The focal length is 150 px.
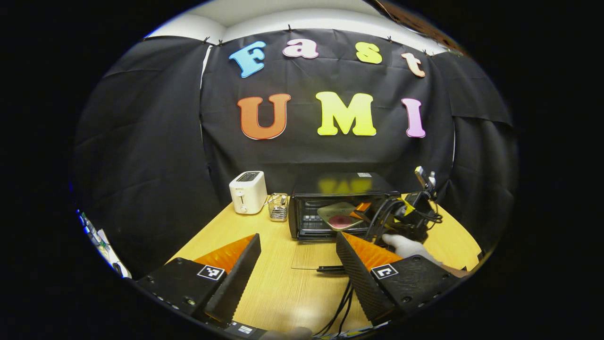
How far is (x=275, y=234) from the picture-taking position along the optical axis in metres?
0.47

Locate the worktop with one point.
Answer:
(283, 287)

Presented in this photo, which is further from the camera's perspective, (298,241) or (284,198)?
(284,198)

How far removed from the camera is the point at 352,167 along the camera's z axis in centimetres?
75.5

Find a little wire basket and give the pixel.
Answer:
[278,206]

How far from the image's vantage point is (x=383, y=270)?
6.2cm

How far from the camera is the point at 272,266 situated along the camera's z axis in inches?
12.95

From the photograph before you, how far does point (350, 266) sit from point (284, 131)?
736 millimetres

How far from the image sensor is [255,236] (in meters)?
0.13

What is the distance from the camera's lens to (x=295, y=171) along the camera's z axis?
2.562ft

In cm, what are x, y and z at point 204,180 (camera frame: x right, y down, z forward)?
(-56.4, 4.8, 76.1)

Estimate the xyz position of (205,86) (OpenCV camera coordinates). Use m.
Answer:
(-0.608, -0.635, 0.666)

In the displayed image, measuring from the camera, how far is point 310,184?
0.46 metres

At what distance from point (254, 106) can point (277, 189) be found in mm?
535

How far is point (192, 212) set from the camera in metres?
0.68

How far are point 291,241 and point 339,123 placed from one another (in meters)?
0.65

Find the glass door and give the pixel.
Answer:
[314,257]

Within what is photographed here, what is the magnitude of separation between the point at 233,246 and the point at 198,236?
46.4 cm

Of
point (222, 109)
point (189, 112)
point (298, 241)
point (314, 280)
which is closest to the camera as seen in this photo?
point (314, 280)

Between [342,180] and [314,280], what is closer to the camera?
[314,280]
